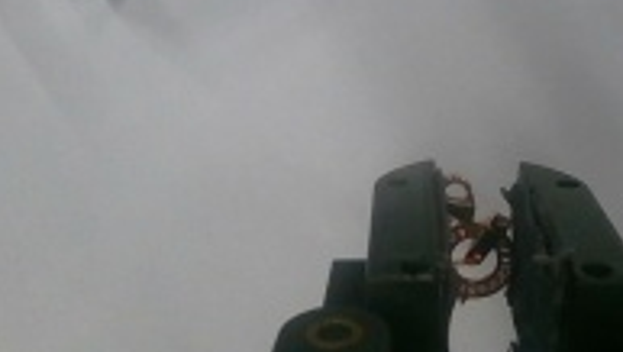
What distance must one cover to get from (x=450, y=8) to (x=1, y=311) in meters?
0.143

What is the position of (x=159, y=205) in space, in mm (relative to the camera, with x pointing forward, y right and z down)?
(192, -39, 8)

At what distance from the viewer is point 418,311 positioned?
0.246ft

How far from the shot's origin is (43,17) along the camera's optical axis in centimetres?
19.5

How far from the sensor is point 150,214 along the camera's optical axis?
192mm

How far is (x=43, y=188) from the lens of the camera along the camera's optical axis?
19.5cm

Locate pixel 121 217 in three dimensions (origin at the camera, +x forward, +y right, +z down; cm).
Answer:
(19.3, -4.9, 1.1)

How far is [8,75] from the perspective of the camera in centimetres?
19.6

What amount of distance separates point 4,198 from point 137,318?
0.154 feet

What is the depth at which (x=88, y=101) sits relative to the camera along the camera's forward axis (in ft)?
0.636

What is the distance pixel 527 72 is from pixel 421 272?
4.74 inches

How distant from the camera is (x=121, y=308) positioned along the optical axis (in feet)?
0.634

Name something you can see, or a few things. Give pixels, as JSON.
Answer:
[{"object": "small bronze-coloured chain trinket", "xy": [482, 247]}]

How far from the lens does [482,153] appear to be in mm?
183

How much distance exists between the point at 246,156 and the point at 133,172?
0.030 metres
